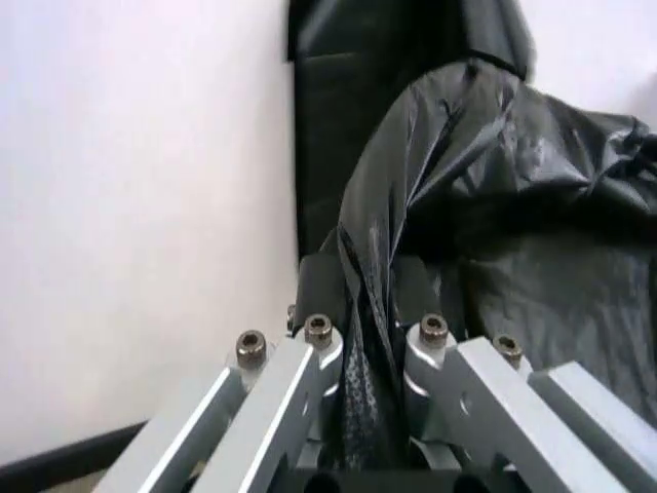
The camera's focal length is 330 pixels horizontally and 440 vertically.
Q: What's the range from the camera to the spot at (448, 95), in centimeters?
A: It's about 13.8 cm away.
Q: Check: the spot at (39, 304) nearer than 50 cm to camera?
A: Yep.
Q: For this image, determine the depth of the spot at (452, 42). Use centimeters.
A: Approximately 37.4 cm.
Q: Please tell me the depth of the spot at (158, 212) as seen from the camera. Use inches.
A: Depth: 14.9 in.
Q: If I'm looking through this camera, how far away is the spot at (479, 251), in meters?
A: That's 0.153 m.
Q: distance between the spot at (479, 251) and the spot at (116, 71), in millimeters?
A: Close to 340 mm.
